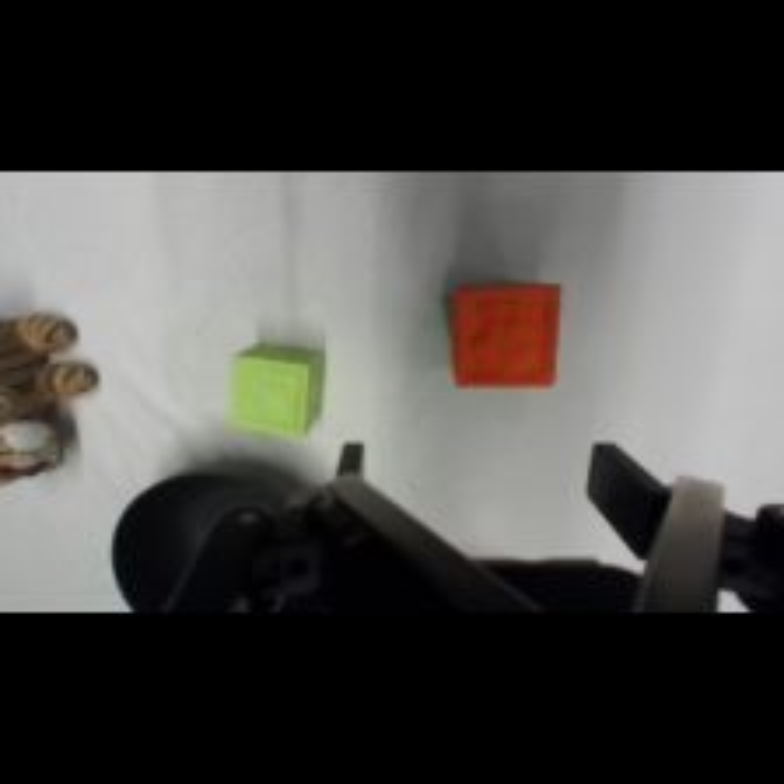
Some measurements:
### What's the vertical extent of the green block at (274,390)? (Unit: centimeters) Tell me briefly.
It stands 4.9 cm high.

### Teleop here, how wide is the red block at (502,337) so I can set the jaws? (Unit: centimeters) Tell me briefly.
6.0 cm, roughly.

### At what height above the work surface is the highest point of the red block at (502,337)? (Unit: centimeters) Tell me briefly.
Its top is 7.9 cm up.

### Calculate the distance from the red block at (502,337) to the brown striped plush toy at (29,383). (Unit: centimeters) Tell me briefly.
approx 37.2 cm

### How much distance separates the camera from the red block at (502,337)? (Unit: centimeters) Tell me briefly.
I'd estimate 25.6 cm.

